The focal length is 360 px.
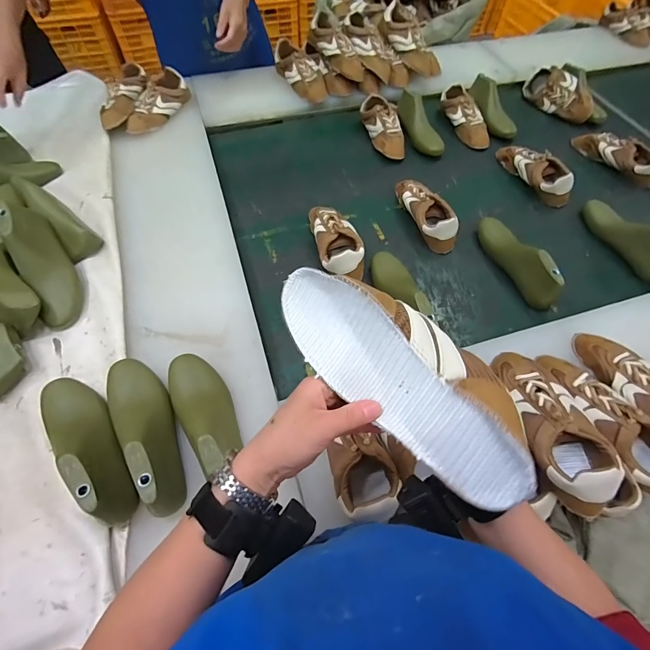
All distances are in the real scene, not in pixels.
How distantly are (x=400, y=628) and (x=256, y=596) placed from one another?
0.08 m

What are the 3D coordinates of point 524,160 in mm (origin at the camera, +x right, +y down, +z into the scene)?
(516, -426, 925)

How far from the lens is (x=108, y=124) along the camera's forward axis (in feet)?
3.02

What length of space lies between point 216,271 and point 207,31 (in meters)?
0.78

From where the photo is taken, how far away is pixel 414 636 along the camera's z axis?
18.4 cm

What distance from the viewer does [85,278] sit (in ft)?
2.25

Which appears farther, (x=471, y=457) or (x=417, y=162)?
(x=417, y=162)

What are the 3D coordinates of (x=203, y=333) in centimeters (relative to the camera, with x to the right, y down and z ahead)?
(-22.2, 1.6, 65.6)

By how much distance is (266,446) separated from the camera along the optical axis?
0.28m

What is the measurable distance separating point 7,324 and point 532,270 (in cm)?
96.0

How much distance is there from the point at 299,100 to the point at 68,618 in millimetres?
1197

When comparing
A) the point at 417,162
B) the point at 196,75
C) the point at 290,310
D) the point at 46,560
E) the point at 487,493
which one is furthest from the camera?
the point at 196,75

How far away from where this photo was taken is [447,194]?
3.029 feet

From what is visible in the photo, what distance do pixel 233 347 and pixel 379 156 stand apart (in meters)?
0.68

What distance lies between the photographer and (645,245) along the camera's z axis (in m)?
0.77

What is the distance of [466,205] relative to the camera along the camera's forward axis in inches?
35.51

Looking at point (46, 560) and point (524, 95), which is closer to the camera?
point (46, 560)

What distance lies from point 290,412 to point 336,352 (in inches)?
2.47

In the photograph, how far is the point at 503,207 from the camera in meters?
0.90

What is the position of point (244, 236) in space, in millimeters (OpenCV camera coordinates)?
(-186, -203, 823)

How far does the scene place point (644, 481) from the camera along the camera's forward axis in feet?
1.63

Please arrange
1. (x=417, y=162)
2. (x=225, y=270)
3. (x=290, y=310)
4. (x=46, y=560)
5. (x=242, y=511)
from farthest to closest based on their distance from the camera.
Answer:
(x=417, y=162) → (x=225, y=270) → (x=46, y=560) → (x=290, y=310) → (x=242, y=511)

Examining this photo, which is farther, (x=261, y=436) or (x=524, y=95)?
(x=524, y=95)
